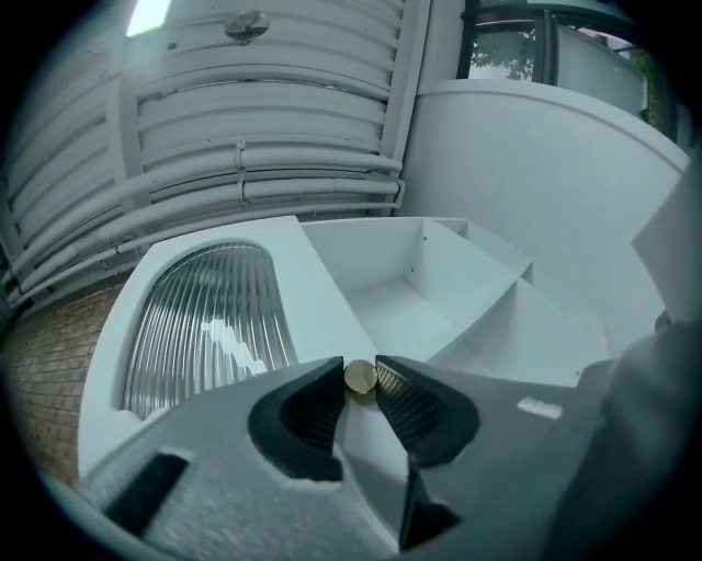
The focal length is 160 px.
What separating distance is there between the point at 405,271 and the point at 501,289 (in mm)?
362

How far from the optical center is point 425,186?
1.095 m

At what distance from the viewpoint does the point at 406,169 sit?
119.6cm

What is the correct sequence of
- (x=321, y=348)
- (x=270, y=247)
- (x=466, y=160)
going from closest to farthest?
1. (x=321, y=348)
2. (x=270, y=247)
3. (x=466, y=160)

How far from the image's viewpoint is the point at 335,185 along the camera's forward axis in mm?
866

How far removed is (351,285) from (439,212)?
37.48 inches

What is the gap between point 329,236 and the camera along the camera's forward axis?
0.374m

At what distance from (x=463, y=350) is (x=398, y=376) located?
45.3 centimetres

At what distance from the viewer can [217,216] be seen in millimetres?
691

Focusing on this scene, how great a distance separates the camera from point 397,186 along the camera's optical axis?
1065 millimetres

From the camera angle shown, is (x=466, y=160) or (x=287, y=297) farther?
(x=466, y=160)

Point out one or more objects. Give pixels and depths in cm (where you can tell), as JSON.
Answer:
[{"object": "brass knob", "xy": [360, 377], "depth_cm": 10.4}, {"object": "open cabinet door", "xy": [203, 330]}]

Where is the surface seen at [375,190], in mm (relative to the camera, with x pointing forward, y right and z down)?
(998, 140, -581)

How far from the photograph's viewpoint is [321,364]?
0.321ft

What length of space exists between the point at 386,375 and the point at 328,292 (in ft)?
0.317

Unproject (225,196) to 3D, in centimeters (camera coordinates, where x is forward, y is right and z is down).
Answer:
(62.9, -61.9, -39.7)

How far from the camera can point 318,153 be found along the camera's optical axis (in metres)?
0.721

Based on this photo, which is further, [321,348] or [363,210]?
[363,210]
